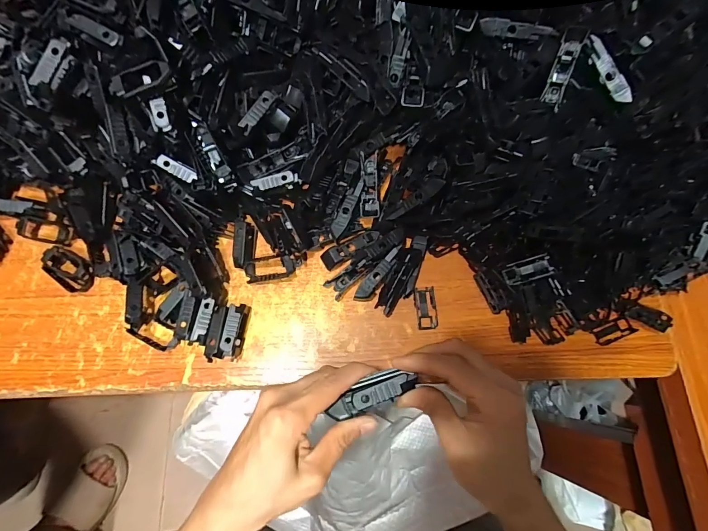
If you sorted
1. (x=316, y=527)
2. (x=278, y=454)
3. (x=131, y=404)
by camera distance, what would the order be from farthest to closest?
(x=131, y=404) → (x=316, y=527) → (x=278, y=454)

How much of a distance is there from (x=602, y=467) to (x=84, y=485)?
99.3 centimetres

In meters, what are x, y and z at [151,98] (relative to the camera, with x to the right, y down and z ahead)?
(-0.166, -0.137, 0.293)

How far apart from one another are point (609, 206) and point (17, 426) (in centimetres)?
110.4

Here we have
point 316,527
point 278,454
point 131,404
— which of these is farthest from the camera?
point 131,404

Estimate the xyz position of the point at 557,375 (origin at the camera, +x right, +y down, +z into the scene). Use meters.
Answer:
(0.191, 0.104, 0.337)

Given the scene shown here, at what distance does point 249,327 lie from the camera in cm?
34.2

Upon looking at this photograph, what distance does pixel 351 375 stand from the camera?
0.808ft

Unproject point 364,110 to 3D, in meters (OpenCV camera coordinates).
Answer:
(0.010, -0.150, 0.346)

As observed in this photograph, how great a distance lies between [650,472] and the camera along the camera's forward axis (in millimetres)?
395

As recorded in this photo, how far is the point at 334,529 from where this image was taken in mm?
332

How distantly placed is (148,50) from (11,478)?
3.136ft

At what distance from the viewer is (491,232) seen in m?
0.332

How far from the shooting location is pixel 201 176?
1.095 ft

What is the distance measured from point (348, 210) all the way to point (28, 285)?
1.053 ft

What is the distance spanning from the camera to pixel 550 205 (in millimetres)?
306

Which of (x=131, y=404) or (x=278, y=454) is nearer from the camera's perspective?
(x=278, y=454)

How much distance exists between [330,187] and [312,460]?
0.232 meters

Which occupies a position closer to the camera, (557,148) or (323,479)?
(323,479)

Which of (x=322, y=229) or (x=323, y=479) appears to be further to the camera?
(x=322, y=229)

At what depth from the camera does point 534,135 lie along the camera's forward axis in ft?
1.079

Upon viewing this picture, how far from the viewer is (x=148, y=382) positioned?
327 millimetres

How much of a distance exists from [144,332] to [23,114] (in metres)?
0.221
